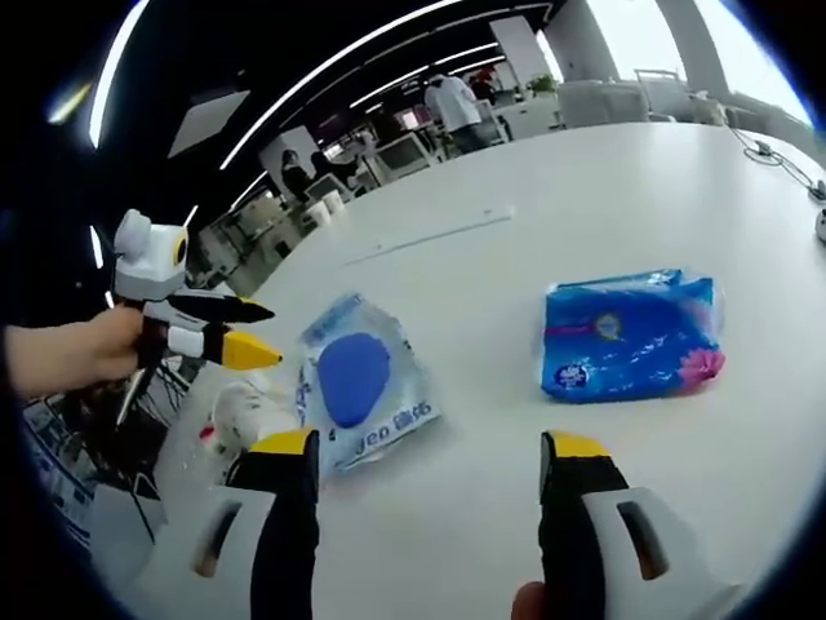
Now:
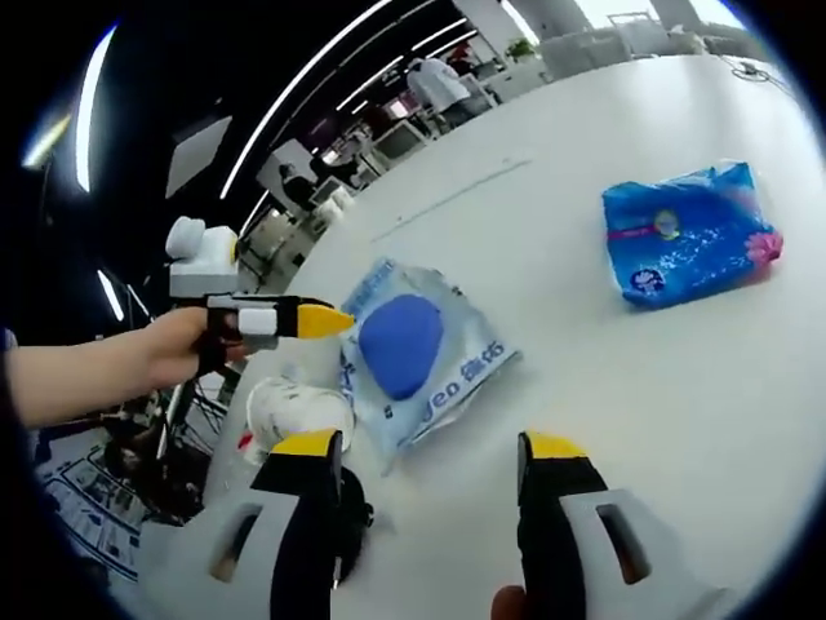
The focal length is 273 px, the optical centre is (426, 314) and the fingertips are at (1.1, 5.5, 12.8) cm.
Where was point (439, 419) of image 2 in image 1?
[368, 455]
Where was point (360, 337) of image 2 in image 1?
[320, 361]
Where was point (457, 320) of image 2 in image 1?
[401, 372]
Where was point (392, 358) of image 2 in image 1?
[342, 389]
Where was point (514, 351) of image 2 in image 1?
[437, 415]
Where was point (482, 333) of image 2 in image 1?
[417, 390]
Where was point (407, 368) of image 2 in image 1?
[352, 402]
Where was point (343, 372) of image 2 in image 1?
[300, 389]
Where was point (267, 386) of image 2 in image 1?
[234, 390]
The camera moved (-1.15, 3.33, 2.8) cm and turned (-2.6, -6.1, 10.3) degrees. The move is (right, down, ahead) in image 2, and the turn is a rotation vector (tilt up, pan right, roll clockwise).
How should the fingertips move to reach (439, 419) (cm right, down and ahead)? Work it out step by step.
Match in image 1: (368, 455)
Lens distortion: too large to triangulate
Estimated depth ≈ 14.0 cm
Right of the camera ≈ 0.7 cm
Down from the camera ≈ 5.7 cm
From the fingertips = (right, down, depth) − fingertips = (0.7, 5.7, 14.0) − (1.1, 5.5, 12.8) = (-0.4, 0.2, 1.2) cm
Between the fingers? maybe
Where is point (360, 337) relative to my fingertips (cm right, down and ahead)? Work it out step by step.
Match in image 1: (320, 361)
Lens distortion: too large to triangulate
Estimated depth ≈ 26.0 cm
Right of the camera ≈ -6.4 cm
Down from the camera ≈ 2.3 cm
From the fingertips = (right, down, depth) − fingertips = (-6.4, 2.3, 26.0) − (1.1, 5.5, 12.8) = (-7.5, -3.2, 13.2) cm
Between the fingers? no
